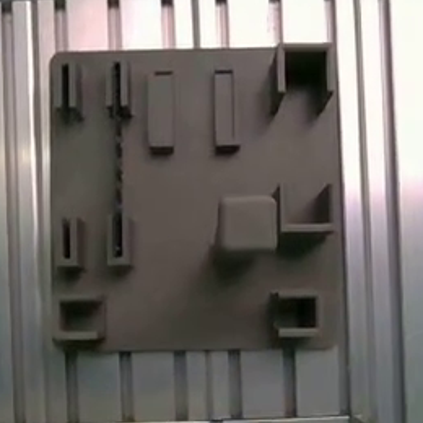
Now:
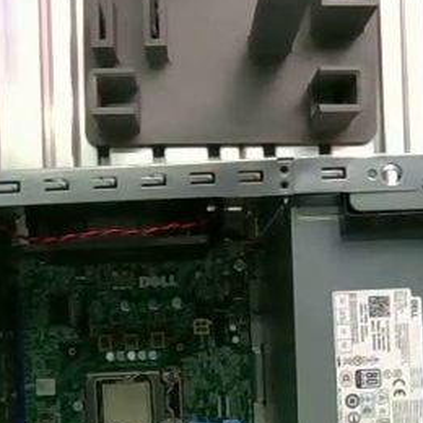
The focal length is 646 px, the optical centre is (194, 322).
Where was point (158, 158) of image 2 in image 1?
[124, 366]
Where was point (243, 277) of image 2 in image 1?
out of view
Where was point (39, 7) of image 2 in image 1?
[8, 214]
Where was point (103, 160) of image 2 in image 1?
[70, 365]
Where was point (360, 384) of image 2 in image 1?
out of view
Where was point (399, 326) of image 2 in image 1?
out of view
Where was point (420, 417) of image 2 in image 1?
out of view
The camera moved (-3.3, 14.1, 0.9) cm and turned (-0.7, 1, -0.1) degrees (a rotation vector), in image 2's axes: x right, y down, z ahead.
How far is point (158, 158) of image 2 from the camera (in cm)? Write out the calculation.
In image 1: (124, 366)
Lens distortion: small
Corrected for the turn = (124, 366) rotated by (0.7, -1, 0.1) degrees = (113, 358)
Disparity in y = 358 - 158 = 200 px
Pixels from centre = 358 - 322 = 36 px
Depth = (focal length * move down - pixels from centre * move ahead) / disparity = (646 * 14.1 - 36 * 0.9) / 200 = (9108.6 - 32.4) / 200 = 9076.2 / 200 = 45.4 cm
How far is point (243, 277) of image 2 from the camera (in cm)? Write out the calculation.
In image 1: out of view, so can't triangulate
Depth ~ 44.7 cm
